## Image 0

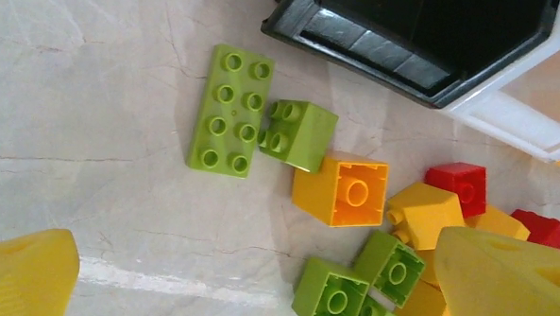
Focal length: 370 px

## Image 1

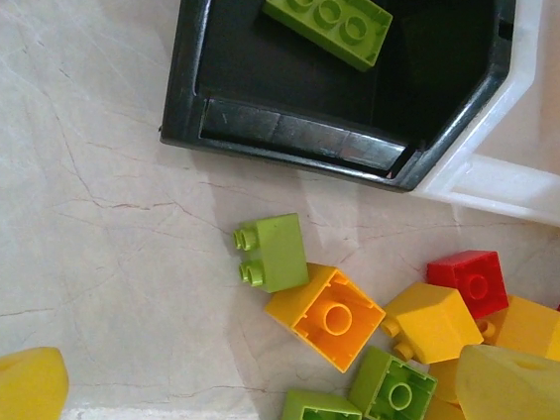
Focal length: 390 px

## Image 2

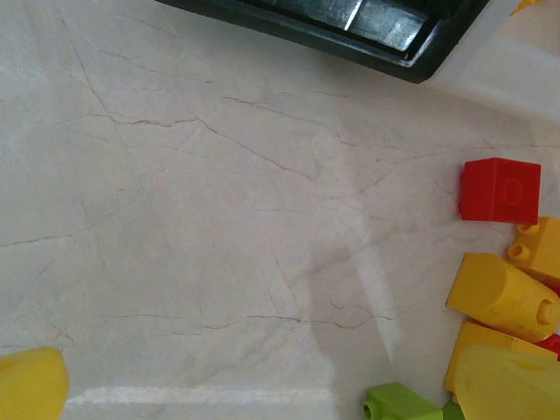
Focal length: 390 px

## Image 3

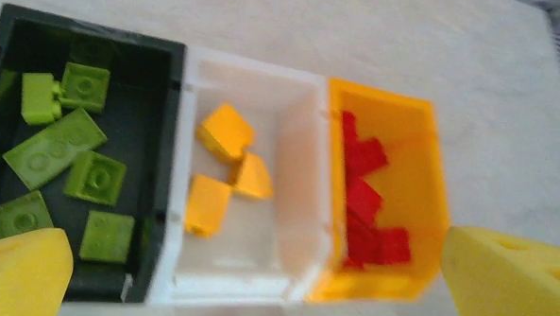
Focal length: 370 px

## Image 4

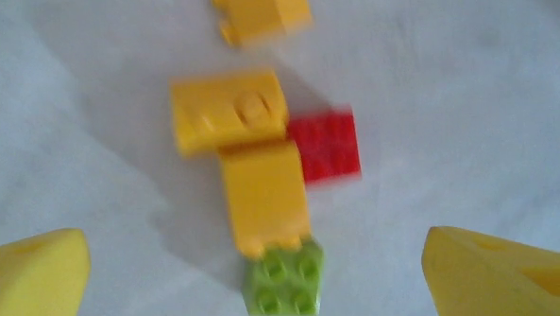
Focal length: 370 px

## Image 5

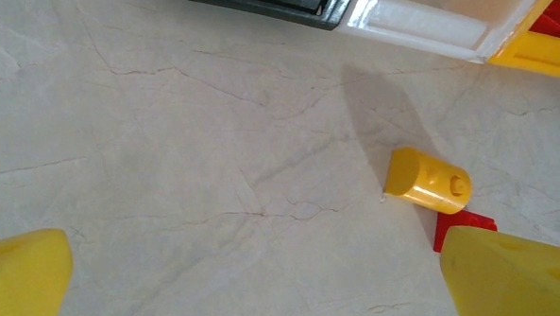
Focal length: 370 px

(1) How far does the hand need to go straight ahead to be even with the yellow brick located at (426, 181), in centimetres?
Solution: 11.8
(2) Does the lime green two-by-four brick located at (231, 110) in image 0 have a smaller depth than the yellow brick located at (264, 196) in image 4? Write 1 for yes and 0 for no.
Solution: 0
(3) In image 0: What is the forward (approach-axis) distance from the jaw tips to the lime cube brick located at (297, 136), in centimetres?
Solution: 8.5
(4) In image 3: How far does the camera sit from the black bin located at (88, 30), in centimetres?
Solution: 25.0
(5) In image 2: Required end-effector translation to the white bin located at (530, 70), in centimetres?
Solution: right by 12.2, up by 5.7, forward by 11.5
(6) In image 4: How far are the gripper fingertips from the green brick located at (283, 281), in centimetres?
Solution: 8.4
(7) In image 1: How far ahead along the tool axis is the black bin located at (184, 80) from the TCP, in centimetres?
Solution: 7.8
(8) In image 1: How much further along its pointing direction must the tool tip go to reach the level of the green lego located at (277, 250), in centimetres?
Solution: 7.6
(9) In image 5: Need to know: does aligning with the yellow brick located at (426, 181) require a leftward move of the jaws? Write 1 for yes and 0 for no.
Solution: 0
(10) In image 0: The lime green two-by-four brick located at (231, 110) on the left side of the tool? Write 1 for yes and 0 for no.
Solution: 1
